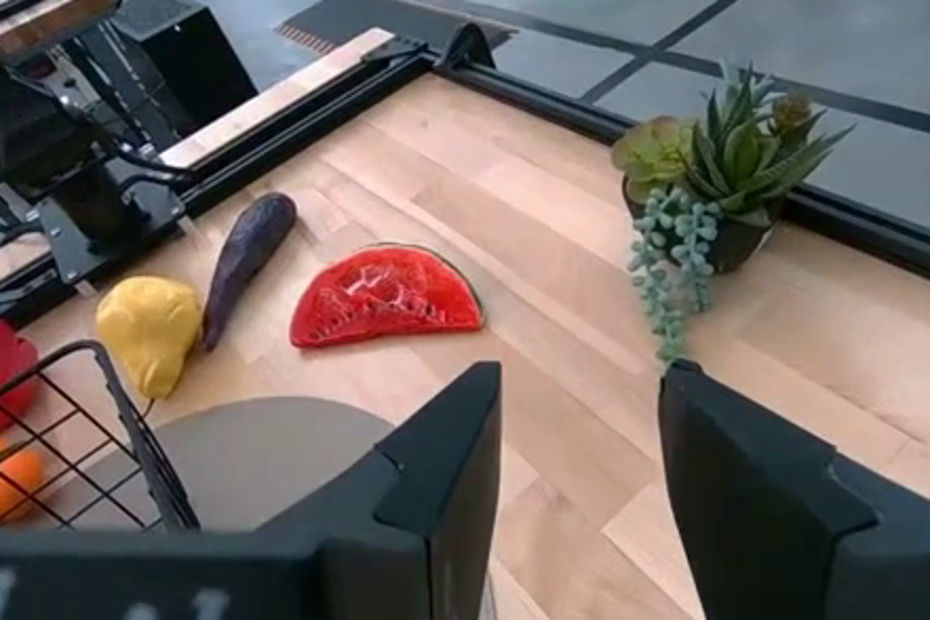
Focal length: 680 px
To get my fingers lined up with the watermelon slice near x=386, y=298, which way and how far do I move sideways? 110 millimeters to the left.
How far must I push the gripper forward so the fingertips line up with the watermelon slice near x=386, y=298? About 364 millimeters.
